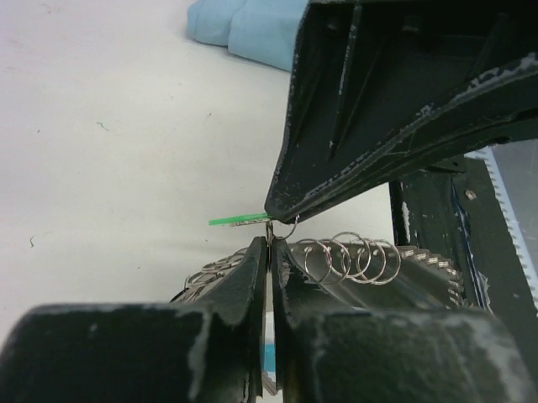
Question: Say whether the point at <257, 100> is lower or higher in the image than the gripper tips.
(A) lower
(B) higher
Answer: B

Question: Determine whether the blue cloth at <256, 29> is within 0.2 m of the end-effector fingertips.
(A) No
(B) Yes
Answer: A

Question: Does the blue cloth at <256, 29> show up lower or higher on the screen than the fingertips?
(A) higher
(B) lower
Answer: A

